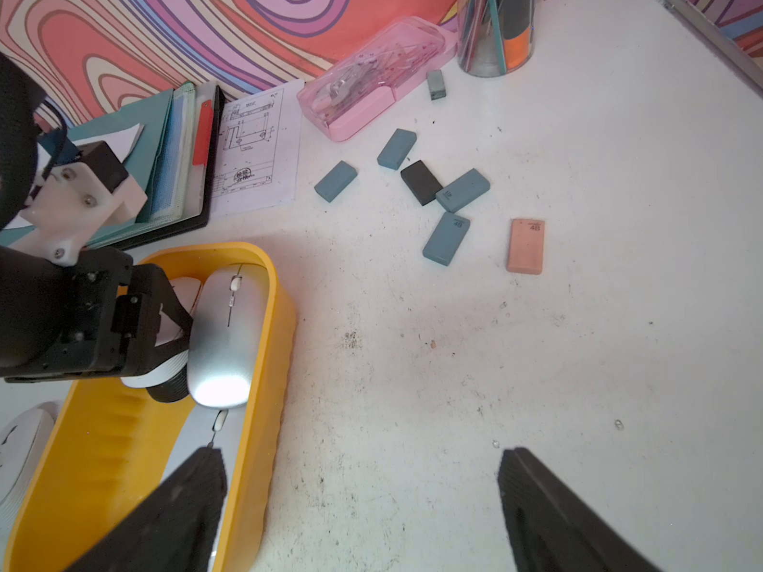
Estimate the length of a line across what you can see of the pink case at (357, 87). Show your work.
Real size ~ 20.5 cm
Edge pixels: (312, 122), (439, 27)
Size in the image = sqrt((439 - 312)**2 + (122 - 27)**2) = 159 px
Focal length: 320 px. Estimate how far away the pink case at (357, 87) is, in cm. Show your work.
Distance = focal length * real size / size in the image = 320 * 20.5 / 159 = 41.3 cm
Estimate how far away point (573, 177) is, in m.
0.305
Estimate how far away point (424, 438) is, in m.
0.241
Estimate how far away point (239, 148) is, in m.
0.439
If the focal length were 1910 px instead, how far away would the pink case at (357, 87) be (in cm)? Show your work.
Distance = focal length * real size / size in the image = 1910 * 20.5 / 159 = 246.3 cm
